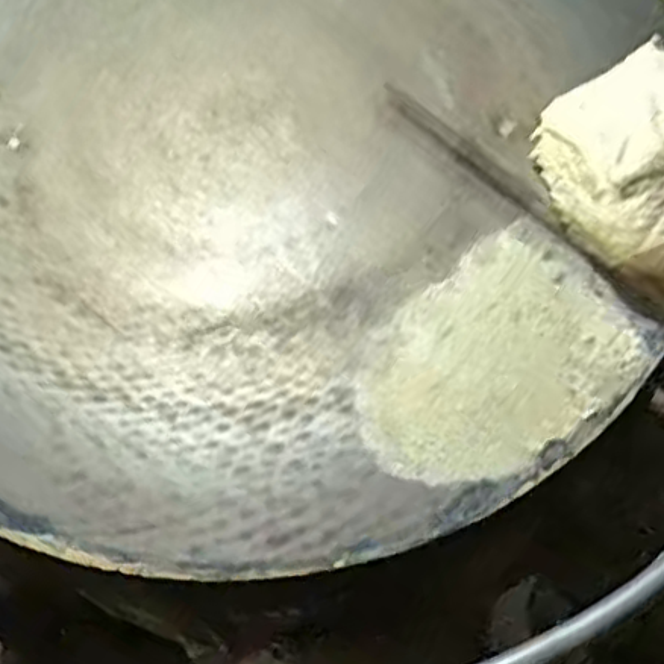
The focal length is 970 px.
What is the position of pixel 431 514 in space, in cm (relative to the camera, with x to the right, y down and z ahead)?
(5.9, 10.9, 56.1)

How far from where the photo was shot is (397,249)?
65.2cm

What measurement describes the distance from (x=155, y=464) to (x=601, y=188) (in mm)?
320

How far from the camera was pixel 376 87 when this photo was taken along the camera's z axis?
70.3 cm

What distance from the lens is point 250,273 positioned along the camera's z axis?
0.65 m

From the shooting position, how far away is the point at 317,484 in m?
0.57

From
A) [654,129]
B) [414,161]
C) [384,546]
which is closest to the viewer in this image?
[384,546]

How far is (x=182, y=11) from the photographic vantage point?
2.492 ft

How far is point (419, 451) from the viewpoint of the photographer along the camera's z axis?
0.58m

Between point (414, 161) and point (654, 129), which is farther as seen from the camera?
point (414, 161)

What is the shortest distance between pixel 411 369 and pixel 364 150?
17.0 centimetres

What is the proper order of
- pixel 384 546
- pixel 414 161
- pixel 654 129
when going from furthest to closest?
1. pixel 414 161
2. pixel 654 129
3. pixel 384 546

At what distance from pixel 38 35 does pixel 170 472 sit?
36.2 centimetres

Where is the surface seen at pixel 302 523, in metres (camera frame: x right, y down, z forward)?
(-0.017, 0.114, 0.560)

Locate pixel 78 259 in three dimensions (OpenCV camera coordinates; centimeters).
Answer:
(-16.6, -4.3, 65.5)

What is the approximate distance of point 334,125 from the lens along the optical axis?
70.3 cm

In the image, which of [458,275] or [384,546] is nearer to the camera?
[384,546]

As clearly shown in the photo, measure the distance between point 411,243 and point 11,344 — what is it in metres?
0.27

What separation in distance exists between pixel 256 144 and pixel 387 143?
0.294 feet

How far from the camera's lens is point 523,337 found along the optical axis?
0.61m

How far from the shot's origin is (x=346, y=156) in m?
0.69

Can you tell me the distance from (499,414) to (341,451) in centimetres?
9.9
